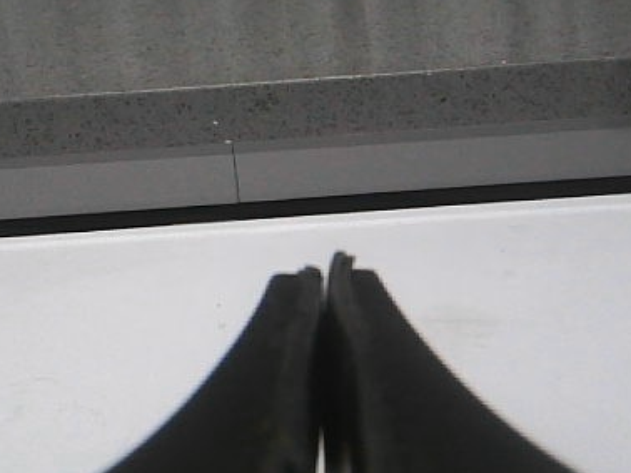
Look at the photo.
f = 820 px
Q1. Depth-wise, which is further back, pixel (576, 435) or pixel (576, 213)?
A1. Pixel (576, 213) sits farther back.

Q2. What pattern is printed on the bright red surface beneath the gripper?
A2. The surface is white, not red.

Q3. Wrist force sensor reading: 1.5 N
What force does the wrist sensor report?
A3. The wrist sensor reports a force of 1.5 N.

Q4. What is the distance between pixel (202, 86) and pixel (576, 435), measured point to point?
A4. I'd say 0.287 m.

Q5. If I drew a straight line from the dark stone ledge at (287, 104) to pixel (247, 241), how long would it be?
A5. Around 0.091 m, point to point.

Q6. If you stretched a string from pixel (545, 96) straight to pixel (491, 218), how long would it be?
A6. My estimate is 0.085 m.

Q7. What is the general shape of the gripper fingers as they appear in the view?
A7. The fingers taper from a broad base to narrow tips.

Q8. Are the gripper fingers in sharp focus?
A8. No, they appear blurred.

